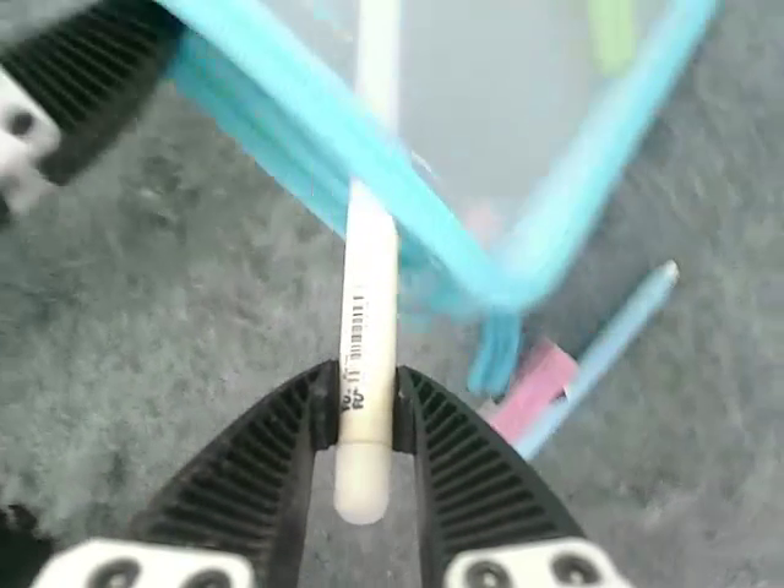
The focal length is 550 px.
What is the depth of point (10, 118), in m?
0.111
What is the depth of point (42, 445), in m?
0.236
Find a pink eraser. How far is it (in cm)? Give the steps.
Location: (548, 370)
Edges: (515, 380), (547, 405)
Span in pixels = sqrt((547 - 515)^2 + (405 - 380)^2) = 41 px
Real span: about 1.7 cm
Distance from the camera = focal length * real span / span in pixels = 550 * 1.7 / 41 = 22.8 cm
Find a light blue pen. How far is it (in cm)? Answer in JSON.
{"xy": [654, 290], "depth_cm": 24.8}
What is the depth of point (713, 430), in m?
0.262
